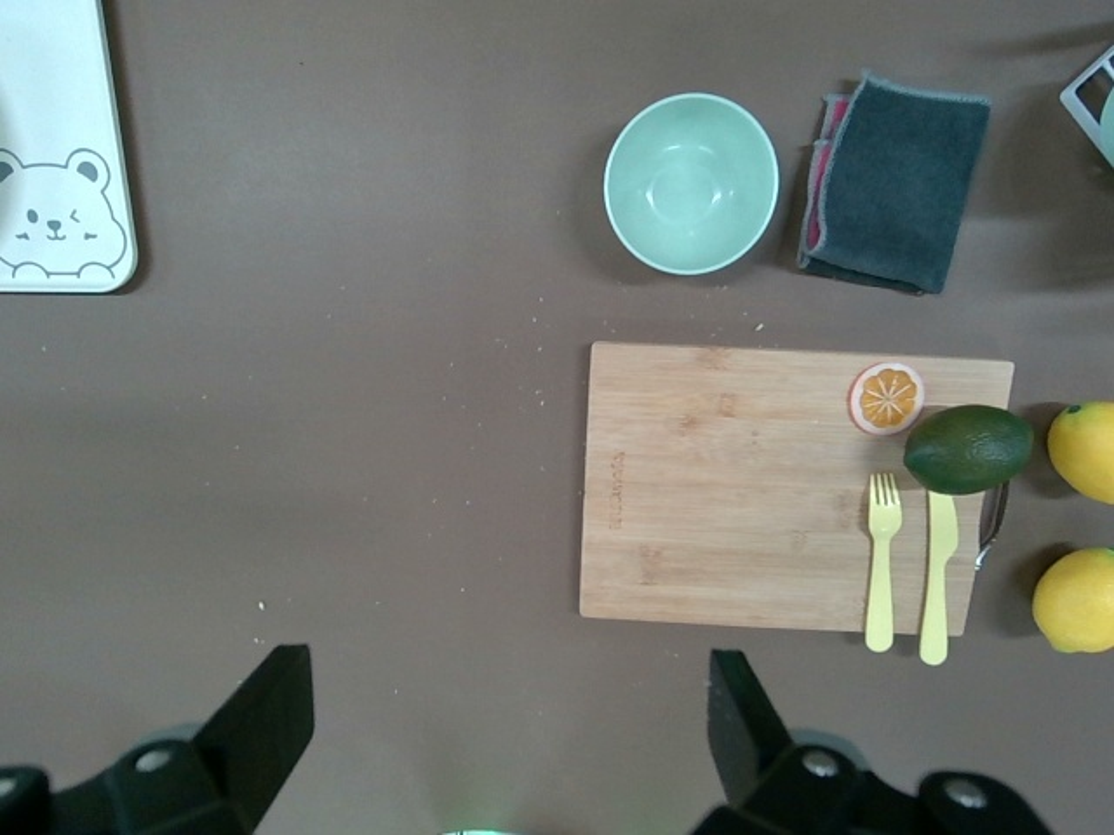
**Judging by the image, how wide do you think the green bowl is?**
My estimate is 0.120 m.

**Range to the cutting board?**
That's 0.547 m.

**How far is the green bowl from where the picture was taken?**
0.496 m.

